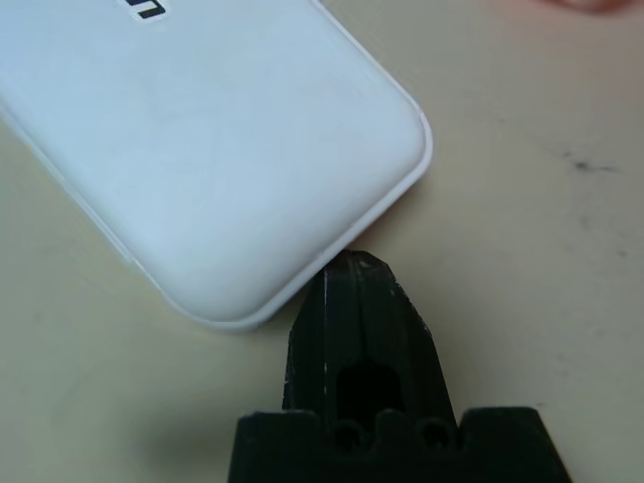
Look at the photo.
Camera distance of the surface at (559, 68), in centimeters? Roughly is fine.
17 cm.
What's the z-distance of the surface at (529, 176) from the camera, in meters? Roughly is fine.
0.15 m.
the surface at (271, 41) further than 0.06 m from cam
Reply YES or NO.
YES.
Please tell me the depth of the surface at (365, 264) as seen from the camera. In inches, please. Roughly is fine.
4 in.
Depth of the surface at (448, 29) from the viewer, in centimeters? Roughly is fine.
16 cm.
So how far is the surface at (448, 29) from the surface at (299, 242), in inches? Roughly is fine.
5 in.
